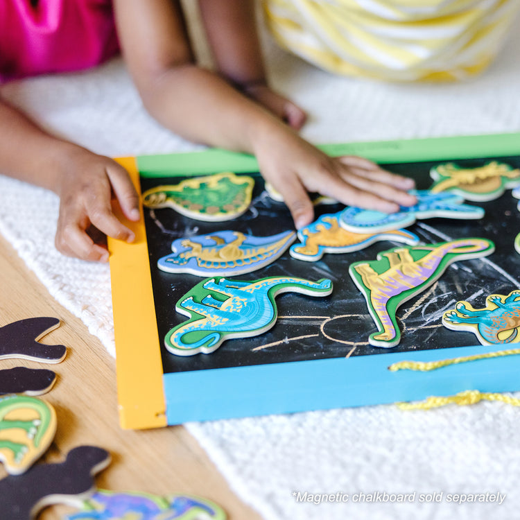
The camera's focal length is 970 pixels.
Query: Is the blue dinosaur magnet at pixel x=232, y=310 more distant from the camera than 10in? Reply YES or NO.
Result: YES
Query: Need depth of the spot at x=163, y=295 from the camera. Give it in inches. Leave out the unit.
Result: 22.0
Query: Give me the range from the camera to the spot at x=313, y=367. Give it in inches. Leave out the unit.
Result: 20.4
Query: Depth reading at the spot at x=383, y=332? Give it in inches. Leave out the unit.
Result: 21.2
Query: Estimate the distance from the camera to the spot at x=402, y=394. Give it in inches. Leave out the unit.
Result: 20.5
